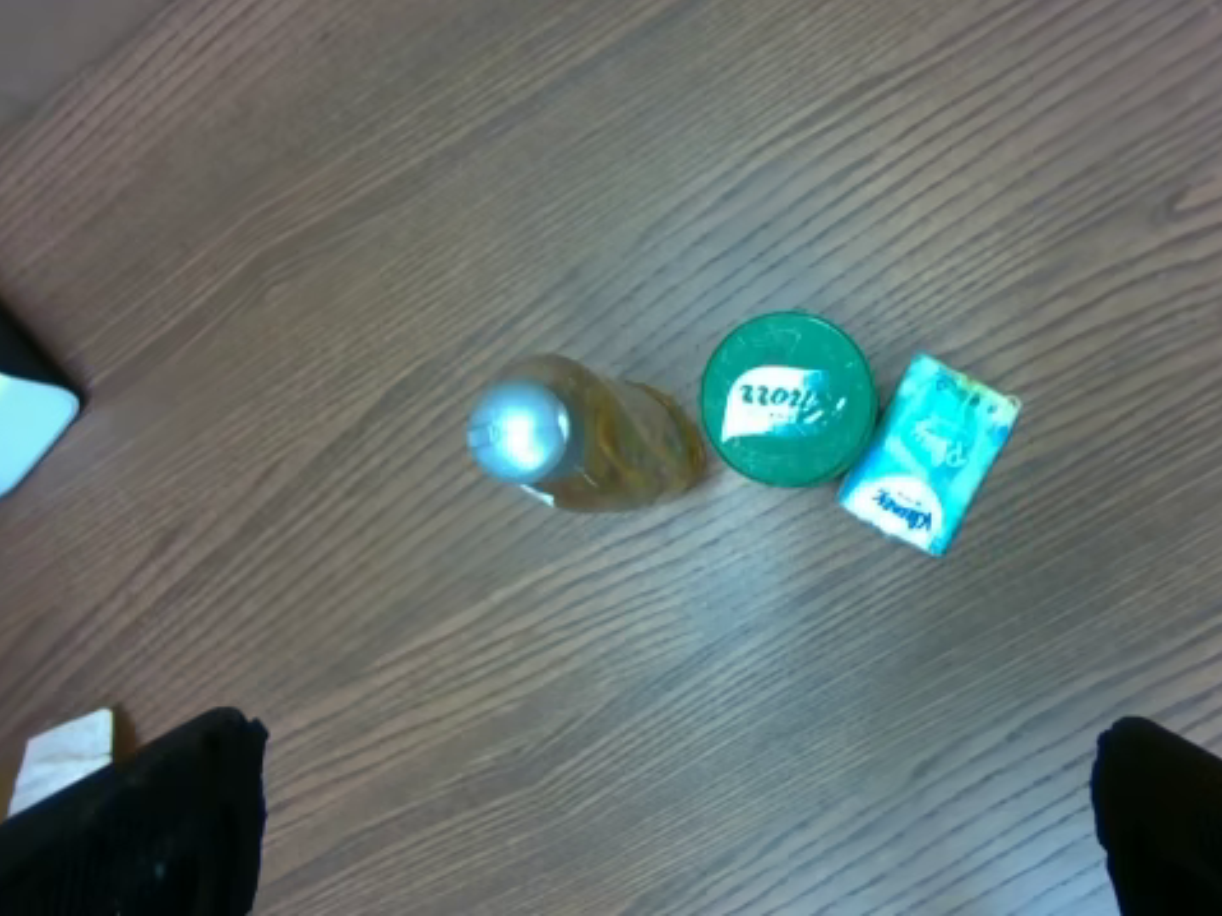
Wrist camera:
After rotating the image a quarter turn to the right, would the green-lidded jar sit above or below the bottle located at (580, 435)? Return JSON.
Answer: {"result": "below"}
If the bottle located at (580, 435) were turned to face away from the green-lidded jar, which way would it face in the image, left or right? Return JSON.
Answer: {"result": "left"}
